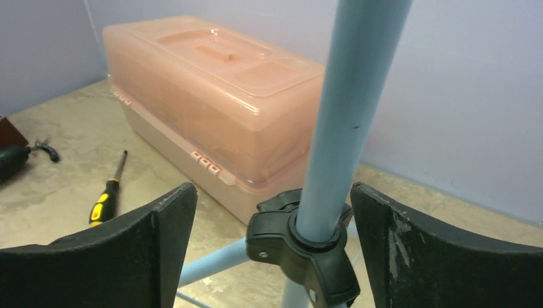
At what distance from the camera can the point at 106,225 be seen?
0.291 ft

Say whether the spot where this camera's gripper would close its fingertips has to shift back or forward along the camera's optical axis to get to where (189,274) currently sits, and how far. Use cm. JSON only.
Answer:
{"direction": "forward", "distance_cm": 3.1}

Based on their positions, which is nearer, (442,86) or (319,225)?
(319,225)

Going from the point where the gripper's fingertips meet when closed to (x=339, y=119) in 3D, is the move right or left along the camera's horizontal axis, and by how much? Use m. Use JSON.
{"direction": "right", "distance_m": 0.023}

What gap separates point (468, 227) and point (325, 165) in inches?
19.03

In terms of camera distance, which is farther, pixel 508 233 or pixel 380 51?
pixel 508 233

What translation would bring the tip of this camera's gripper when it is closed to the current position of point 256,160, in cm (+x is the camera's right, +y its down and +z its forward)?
(-2.3, -1.3, 18.3)

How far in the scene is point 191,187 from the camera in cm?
14.1

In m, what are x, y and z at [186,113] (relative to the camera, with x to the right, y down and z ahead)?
(-0.126, -0.063, 0.388)

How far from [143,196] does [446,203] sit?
0.538 m

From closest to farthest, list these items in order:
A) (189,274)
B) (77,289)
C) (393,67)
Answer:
(77,289), (189,274), (393,67)

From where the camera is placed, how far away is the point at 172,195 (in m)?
0.120

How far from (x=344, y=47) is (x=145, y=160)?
533mm

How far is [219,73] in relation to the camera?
37.1 centimetres

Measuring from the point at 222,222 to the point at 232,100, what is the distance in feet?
0.683

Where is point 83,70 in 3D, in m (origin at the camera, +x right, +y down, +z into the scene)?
(-0.547, -0.250, 0.779)

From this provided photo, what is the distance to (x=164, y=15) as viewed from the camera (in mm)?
638

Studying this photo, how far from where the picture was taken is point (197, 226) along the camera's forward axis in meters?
0.431

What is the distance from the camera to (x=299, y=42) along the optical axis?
0.529 meters

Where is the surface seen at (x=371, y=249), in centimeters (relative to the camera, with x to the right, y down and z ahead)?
(4.1, 3.9, 12.0)

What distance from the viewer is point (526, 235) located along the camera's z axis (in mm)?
465

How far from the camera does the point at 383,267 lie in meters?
0.106

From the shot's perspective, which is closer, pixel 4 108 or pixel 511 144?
pixel 511 144

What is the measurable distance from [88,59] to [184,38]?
1.603ft

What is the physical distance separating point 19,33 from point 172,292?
821 millimetres

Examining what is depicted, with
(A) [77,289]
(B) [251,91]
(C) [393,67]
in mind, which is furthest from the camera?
(C) [393,67]

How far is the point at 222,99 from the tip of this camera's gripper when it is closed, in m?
0.208
